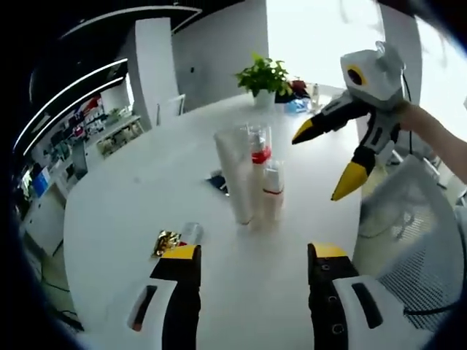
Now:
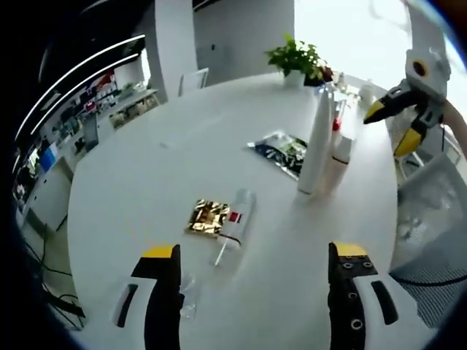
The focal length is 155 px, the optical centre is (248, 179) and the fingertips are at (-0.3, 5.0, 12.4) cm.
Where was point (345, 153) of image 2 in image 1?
[274, 184]
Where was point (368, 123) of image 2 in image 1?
[298, 143]
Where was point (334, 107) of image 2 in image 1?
[258, 140]
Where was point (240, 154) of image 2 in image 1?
[197, 187]
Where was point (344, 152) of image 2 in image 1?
[273, 184]
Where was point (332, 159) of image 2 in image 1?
[263, 191]
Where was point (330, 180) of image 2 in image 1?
[267, 209]
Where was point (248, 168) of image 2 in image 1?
[202, 200]
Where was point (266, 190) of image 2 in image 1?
[214, 221]
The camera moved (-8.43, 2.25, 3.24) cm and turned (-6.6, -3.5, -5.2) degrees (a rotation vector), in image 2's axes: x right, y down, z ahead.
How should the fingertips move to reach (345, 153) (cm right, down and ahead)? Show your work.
Match in image 1: (274, 184)
Lens distortion: too large to triangulate
Estimated depth ≈ 18.1 cm
Right of the camera ≈ 13.3 cm
Down from the camera ≈ -3.6 cm
From the fingertips = (right, down, depth) − fingertips = (13.3, -3.6, 18.1) − (-0.3, 5.0, 12.4) = (13.6, -8.6, 5.7) cm
Between the fingers? no
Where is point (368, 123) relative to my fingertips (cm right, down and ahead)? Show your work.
Match in image 1: (298, 143)
Lens distortion: too large to triangulate
Estimated depth ≈ 16.7 cm
Right of the camera ≈ 17.7 cm
Down from the camera ≈ -8.3 cm
From the fingertips = (right, down, depth) − fingertips = (17.7, -8.3, 16.7) − (-0.3, 5.0, 12.4) = (18.0, -13.3, 4.3) cm
Between the fingers? no
